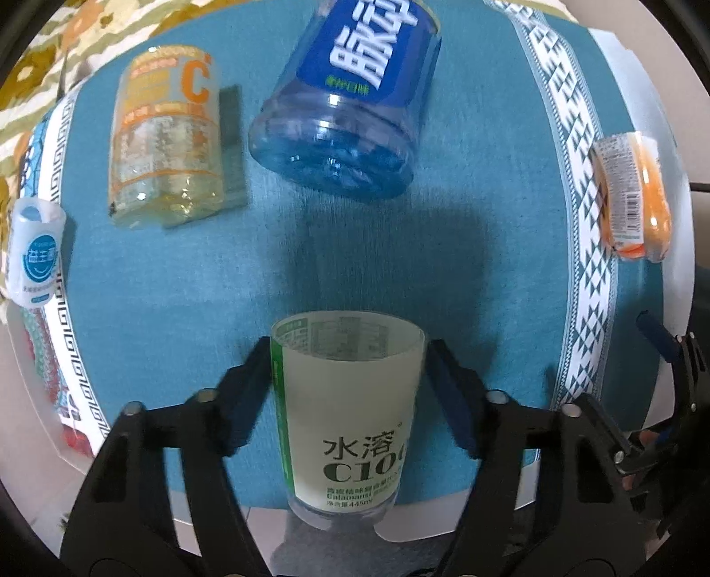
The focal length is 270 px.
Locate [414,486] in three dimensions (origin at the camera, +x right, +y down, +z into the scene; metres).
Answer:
(0.046, 0.161, 0.154)

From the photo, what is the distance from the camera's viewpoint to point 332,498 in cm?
8.4

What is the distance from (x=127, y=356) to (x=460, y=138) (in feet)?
0.856

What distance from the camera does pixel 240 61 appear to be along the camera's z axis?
0.121 metres

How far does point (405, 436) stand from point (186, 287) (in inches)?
5.38

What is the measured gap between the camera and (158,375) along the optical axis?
0.466ft

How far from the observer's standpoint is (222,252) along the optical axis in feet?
0.441

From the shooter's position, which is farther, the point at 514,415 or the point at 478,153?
the point at 478,153

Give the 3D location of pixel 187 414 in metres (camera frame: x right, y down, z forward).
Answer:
(-0.048, 0.042, 0.061)

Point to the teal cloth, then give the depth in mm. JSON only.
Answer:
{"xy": [178, 275], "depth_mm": 135}

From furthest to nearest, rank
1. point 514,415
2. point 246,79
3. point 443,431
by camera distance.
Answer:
point 443,431, point 246,79, point 514,415

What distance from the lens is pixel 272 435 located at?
0.147m

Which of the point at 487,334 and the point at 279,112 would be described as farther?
the point at 487,334

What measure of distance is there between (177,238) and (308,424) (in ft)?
0.400

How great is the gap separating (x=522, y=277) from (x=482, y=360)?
0.055m

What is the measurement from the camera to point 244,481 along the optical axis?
15.1 cm

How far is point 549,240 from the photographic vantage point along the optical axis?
0.138 m

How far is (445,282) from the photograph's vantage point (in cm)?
13.9
